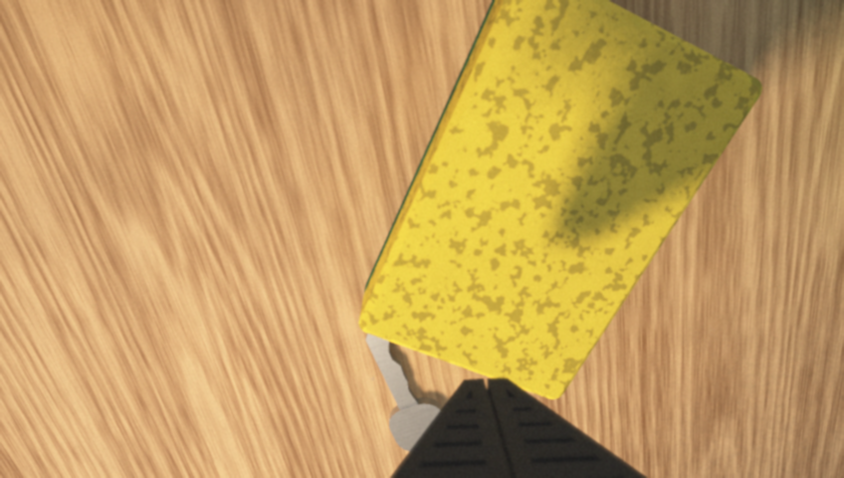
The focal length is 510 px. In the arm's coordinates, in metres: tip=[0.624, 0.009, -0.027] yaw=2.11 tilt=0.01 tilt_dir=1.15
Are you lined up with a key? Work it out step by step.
Key: pixel (408, 405)
Going straight down, the gripper lands at: (470, 322)
Error right in the picture ≈ -0.019 m
Error up in the picture ≈ -0.046 m
Picture right, in the arm's axes = (cos(yaw), sin(yaw)) = (cos(2.11), sin(2.11)) = (-0.513, 0.858)
Picture up, in the arm's axes = (-sin(yaw), cos(yaw)) = (-0.858, -0.513)
Move = error right × picture right + error up × picture up = -0.019 × (-0.513, 0.858) + (-0.046) × (-0.858, -0.513) = (0.049, 0.007) m
Target = tip + move = (0.624, 0.009) + (0.049, 0.007) = (0.673, 0.016) m
Distance to move = √(0.049² + 0.007²) = 0.049 m
Lined up (within 0.02 m)? 0.049 ≥ 0.02, so no
